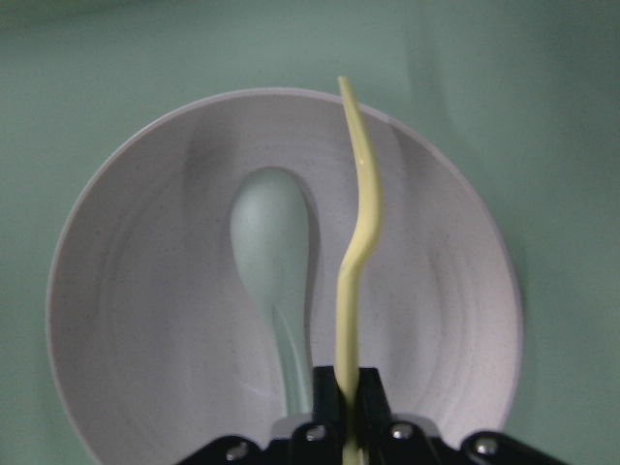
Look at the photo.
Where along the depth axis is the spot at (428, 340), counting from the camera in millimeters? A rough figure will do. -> 201
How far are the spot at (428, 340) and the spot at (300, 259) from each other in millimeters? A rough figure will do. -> 68
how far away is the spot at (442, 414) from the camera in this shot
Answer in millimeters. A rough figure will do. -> 196
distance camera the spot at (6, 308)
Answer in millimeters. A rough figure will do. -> 225
